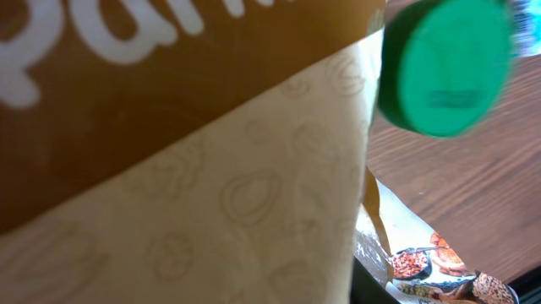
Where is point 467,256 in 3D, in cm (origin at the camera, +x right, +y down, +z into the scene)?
(23.1, 12.2, 31.9)

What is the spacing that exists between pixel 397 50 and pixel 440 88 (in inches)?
1.15

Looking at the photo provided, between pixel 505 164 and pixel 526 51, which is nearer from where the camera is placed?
pixel 526 51

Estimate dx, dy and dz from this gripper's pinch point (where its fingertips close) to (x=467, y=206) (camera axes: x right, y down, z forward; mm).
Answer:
(211, 24, 196)

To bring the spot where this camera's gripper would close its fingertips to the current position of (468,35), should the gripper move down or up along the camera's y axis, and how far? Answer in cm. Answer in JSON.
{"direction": "up", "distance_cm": 8.7}

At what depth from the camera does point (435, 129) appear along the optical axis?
0.134 meters

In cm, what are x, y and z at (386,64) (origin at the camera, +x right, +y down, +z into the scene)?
(5.3, -4.1, 12.5)

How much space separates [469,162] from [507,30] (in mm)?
179

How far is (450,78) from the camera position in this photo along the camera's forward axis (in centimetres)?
12.8

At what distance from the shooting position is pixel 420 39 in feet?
0.387

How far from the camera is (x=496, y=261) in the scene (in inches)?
13.34

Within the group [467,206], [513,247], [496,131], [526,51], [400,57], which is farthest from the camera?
[513,247]

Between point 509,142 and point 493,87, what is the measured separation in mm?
193

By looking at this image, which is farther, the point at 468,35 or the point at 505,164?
the point at 505,164

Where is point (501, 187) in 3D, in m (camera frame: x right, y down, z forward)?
(0.251, 0.037, 0.296)

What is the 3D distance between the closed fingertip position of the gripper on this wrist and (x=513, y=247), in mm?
398

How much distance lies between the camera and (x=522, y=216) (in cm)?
32.4

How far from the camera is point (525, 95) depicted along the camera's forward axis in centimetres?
26.2

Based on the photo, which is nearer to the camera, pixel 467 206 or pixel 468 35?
pixel 468 35

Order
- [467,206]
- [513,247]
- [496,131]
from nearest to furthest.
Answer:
[496,131]
[467,206]
[513,247]

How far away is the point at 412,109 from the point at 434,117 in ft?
0.045

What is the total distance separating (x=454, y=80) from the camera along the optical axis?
0.422ft

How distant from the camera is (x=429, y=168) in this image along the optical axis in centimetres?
25.7

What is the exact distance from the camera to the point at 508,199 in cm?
30.7

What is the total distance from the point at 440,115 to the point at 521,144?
0.234m

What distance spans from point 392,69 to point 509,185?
28.2 centimetres
